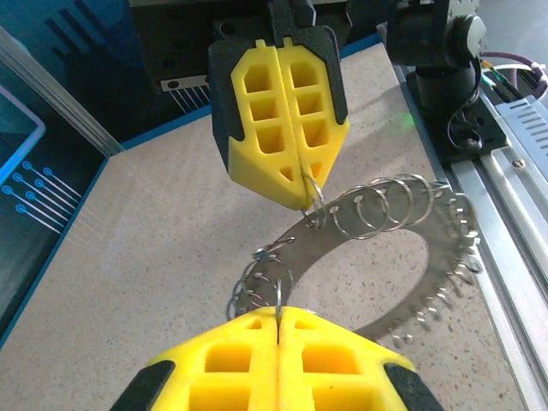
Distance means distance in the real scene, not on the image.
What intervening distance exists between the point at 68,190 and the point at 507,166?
0.849 metres

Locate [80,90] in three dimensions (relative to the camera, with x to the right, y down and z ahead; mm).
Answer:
(-467, -276, 795)

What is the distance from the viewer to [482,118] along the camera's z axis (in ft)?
1.263

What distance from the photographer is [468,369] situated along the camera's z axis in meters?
0.253

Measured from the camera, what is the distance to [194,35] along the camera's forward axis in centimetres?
13.8

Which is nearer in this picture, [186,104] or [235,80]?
[235,80]

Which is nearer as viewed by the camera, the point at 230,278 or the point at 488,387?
the point at 488,387

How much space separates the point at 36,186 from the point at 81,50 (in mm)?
314

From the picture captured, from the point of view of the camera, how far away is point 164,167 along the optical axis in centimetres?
69.1

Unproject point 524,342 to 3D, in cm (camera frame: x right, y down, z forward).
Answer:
(18.9, 10.4, 24.8)

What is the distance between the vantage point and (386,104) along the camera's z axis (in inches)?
19.49

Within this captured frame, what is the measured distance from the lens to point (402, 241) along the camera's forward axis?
0.346 metres

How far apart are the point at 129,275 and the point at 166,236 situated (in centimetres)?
8.0

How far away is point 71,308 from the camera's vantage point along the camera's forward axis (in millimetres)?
530

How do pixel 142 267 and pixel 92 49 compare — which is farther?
pixel 92 49

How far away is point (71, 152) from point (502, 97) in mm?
880

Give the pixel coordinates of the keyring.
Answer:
[447,257]

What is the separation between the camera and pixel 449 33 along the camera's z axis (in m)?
0.325
